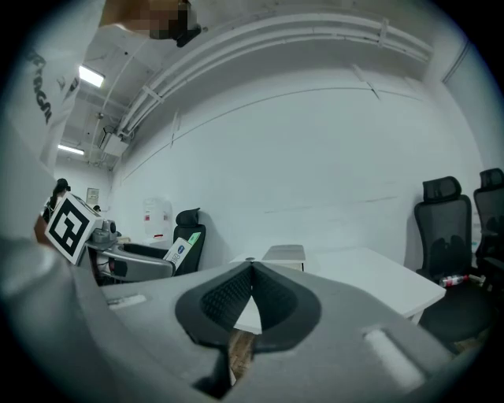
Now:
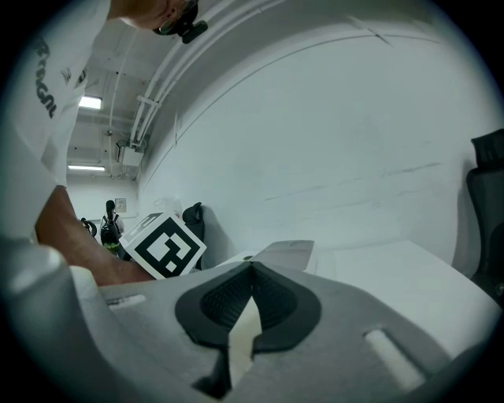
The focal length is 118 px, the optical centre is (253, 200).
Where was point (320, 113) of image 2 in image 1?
[314, 153]
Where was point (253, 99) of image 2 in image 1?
[262, 125]
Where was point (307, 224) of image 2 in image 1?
[295, 233]
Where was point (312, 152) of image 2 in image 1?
[304, 181]
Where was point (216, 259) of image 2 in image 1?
[212, 261]
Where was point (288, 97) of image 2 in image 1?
[292, 133]
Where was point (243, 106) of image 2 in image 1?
[252, 129]
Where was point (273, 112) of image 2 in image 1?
[278, 142]
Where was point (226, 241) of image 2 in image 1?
[222, 245]
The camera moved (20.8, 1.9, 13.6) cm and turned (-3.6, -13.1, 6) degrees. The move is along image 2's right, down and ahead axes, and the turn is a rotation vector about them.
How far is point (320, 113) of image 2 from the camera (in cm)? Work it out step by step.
Match in image 1: (314, 153)
Lens distortion: too large to triangulate
Estimated depth ≈ 49.7 cm
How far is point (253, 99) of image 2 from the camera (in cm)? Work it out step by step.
Match in image 1: (262, 125)
Lens distortion: too large to triangulate
Estimated depth ≈ 71.5 cm
